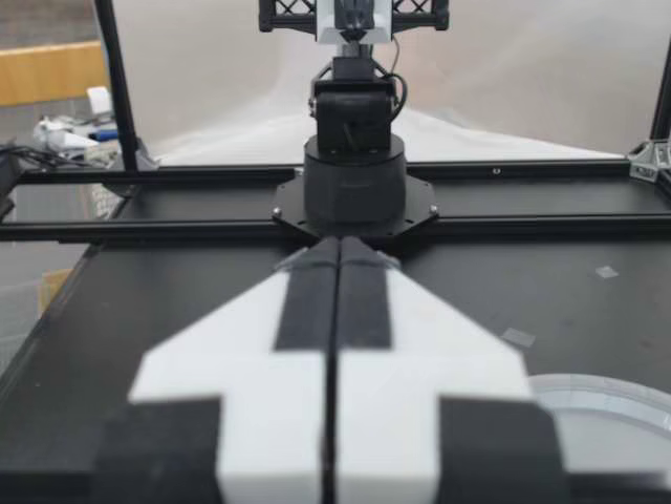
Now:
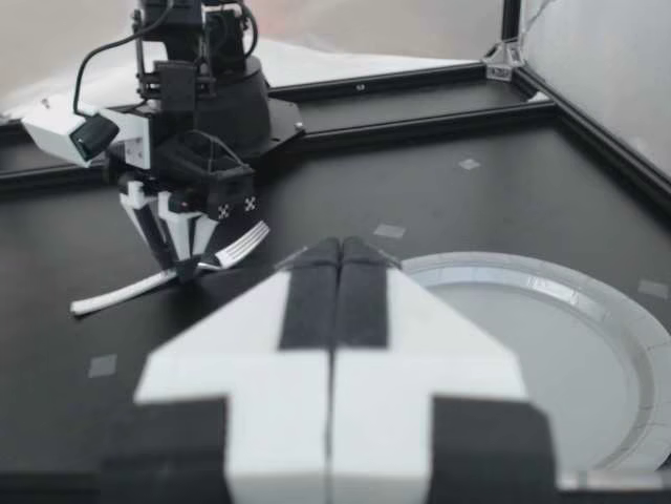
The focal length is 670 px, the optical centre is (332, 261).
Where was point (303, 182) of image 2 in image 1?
[433, 269]
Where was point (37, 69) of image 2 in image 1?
[190, 121]
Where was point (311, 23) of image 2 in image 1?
[453, 99]
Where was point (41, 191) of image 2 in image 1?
[183, 244]
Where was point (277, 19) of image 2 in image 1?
[419, 91]
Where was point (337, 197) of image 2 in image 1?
[466, 291]
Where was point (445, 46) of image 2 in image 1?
[588, 137]
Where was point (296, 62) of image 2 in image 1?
[433, 135]
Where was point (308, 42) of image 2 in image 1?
[447, 116]
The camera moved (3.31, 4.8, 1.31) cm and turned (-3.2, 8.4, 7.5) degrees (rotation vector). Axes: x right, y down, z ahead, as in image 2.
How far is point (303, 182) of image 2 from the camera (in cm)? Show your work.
Match in image 1: (433, 269)
Lens distortion: small
With the camera's turn undone = (433, 269) rotated by (3.2, -8.4, -7.5) degrees = (332, 225)
Parallax in y = 225 - 182 = 43 px
Pixels from centre = 225 - 261 = -36 px
Depth = (focal length * move down - pixels from centre * move ahead) / parallax = (670 * 4.8 - (-36) * 1.31) / 43 = (3216 - (-47.16)) / 43 = 3263.16 / 43 = 75.9 cm
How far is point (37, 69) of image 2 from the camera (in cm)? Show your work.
Match in image 1: (190, 121)
Lens distortion: small
With the camera's turn undone = (190, 121) rotated by (3.2, -8.4, -7.5) degrees = (60, 102)
Parallax in y = 102 - 69 = 33 px
Pixels from centre = 102 - 261 = -159 px
Depth = (focal length * move down - pixels from centre * move ahead) / parallax = (670 * 4.8 - (-159) * 1.31) / 33 = (3216 - (-208.29)) / 33 = 3424.29 / 33 = 103.8 cm
